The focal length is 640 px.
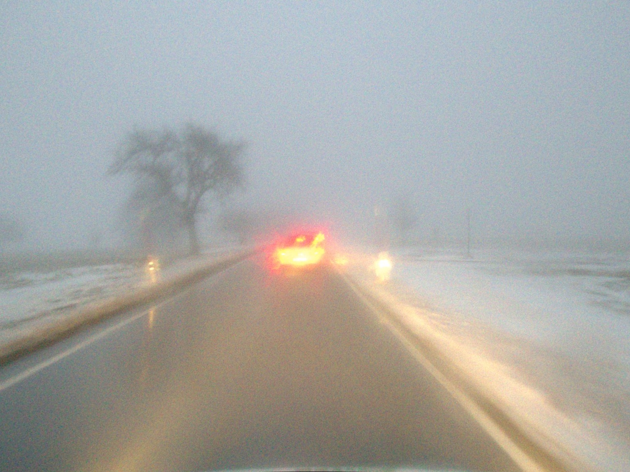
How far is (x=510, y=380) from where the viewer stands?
22.8ft

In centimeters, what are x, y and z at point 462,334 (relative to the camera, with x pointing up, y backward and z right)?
(-141, -955, 221)

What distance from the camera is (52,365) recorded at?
7.32 metres

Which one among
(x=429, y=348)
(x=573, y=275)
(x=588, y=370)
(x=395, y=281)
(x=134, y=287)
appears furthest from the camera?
(x=573, y=275)

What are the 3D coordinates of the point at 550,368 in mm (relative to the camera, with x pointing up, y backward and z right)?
(-1450, -7329, 2703)

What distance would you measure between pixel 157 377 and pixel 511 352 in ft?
39.2

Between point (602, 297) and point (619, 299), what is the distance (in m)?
0.67

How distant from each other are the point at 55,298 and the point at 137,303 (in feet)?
8.07

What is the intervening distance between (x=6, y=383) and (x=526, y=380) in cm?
546

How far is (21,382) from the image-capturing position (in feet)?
21.4

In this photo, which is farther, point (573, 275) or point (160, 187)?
point (573, 275)

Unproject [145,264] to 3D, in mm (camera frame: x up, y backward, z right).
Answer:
(-1257, -29058, -7737)

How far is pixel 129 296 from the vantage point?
14.2 m

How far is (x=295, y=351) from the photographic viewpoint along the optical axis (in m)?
8.30

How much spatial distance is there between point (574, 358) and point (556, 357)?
0.85ft

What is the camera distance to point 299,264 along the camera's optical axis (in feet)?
78.6

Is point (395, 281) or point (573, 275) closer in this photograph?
point (395, 281)

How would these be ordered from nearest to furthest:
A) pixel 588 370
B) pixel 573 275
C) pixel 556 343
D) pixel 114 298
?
pixel 588 370, pixel 556 343, pixel 114 298, pixel 573 275

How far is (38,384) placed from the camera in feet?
21.6

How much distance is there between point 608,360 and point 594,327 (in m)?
3.02

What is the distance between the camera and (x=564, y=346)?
30.0 feet

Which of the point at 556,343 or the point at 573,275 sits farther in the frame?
the point at 573,275

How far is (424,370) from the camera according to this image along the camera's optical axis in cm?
723
